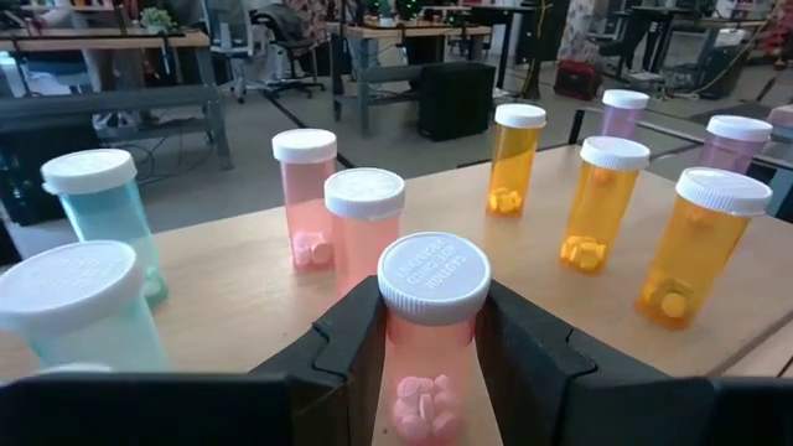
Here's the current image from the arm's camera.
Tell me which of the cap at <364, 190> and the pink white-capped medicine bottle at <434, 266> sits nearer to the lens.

the pink white-capped medicine bottle

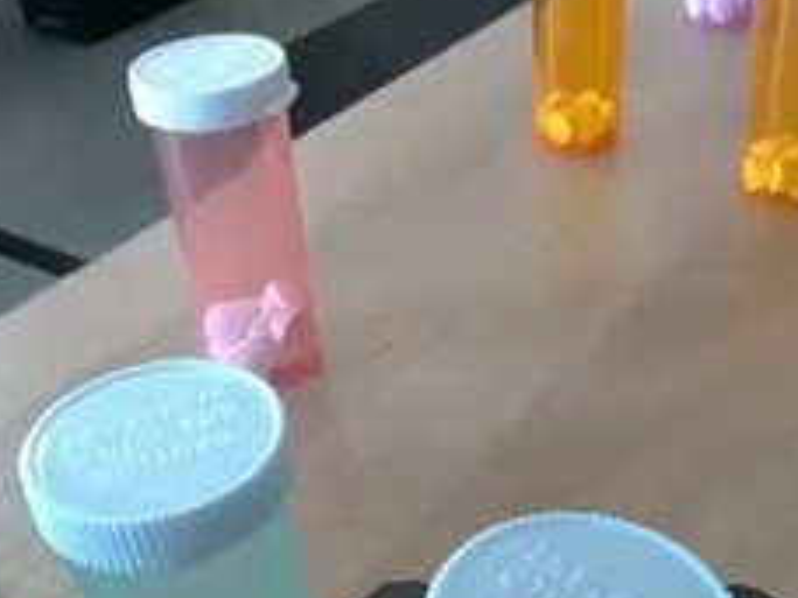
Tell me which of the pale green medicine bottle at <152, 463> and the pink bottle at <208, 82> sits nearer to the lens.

the pale green medicine bottle

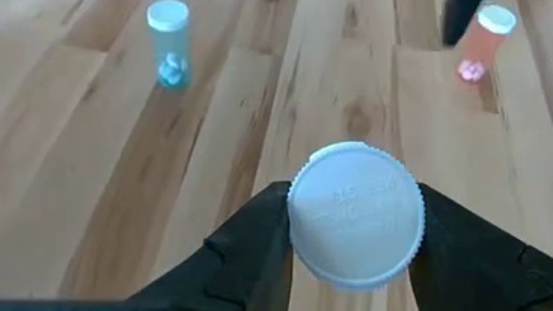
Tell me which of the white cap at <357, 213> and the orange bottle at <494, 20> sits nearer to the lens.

the white cap

